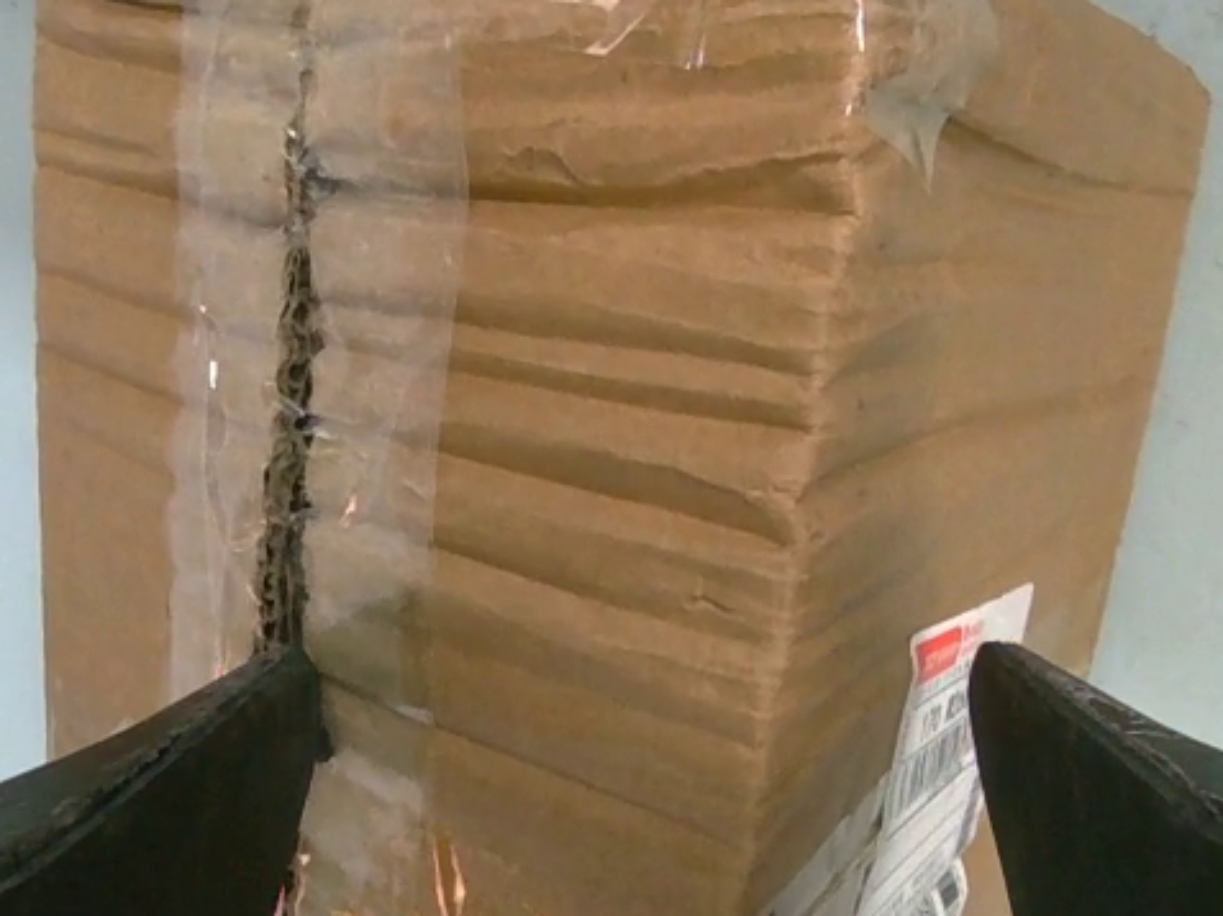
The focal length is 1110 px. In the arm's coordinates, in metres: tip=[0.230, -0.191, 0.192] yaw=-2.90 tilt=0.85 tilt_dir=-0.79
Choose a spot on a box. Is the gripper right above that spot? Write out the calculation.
Box: at (611, 245)
Where the gripper would land: (643, 667)
Error right in the picture ≈ 0.015 m (measured in the arm's xy plane; from this camera angle, the point appears left of the landing spot)
Error up in the picture ≈ 0.053 m
Picture right, in the arm's axes = (cos(yaw), sin(yaw)) = (cos(-2.90), sin(-2.90)) = (-0.971, -0.239)
Picture up, in the arm's axes = (-sin(yaw), cos(yaw)) = (0.239, -0.971)
Move = error right × picture right + error up × picture up = 0.015 × (-0.971, -0.239) + 0.053 × (0.239, -0.971) = (-0.002, -0.055) m
Goal = tip + move = (0.230, -0.191) + (-0.002, -0.055) = (0.228, -0.246) m
Length of the move = √((-0.002)² + (-0.055)²) = 0.055 m
Lined up (within 0.02 m)? 0.055 ≥ 0.02, so no
